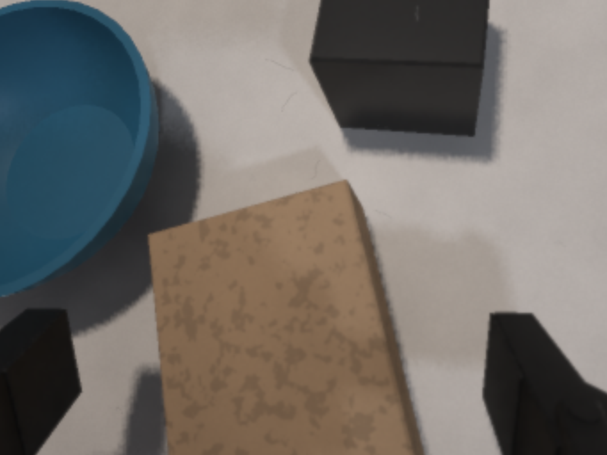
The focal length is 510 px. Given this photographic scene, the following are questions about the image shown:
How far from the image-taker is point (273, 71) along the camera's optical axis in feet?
0.573

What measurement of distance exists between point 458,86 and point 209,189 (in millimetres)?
87

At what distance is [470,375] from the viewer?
0.138 meters

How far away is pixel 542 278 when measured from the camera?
138 mm

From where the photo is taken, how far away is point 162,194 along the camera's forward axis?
175 millimetres

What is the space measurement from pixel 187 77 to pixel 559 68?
12.4cm

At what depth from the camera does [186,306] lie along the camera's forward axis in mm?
132

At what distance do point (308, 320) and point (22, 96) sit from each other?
0.450 feet

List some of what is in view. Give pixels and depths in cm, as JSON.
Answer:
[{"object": "box", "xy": [285, 370], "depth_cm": 12.2}, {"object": "cube", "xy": [404, 25], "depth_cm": 11.9}, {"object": "bowl", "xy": [15, 151], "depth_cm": 18.9}]

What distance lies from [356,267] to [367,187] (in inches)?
1.61

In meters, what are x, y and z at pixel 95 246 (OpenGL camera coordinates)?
(-0.056, -0.005, -0.144)

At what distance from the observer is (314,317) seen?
123 mm

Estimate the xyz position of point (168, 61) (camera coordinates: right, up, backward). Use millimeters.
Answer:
(-49, 61, -187)

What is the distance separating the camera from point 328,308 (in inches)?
4.82

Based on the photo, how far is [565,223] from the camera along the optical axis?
13.9 centimetres
